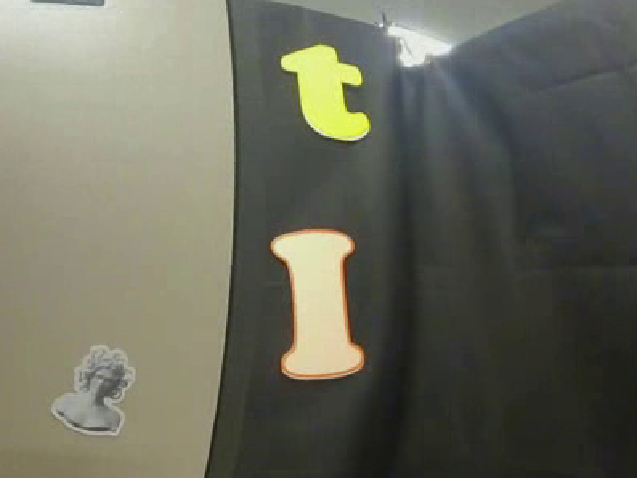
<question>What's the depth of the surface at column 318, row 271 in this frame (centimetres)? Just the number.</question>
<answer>79.5</answer>
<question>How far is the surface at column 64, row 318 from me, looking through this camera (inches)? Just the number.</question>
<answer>9.1</answer>
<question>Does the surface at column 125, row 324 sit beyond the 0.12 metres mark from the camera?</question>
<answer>Yes</answer>
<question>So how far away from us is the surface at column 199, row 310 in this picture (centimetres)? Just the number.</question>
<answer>27.0</answer>
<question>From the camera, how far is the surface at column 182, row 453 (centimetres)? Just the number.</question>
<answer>26.0</answer>
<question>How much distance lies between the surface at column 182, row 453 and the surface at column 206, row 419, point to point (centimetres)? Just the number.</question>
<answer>2.6</answer>
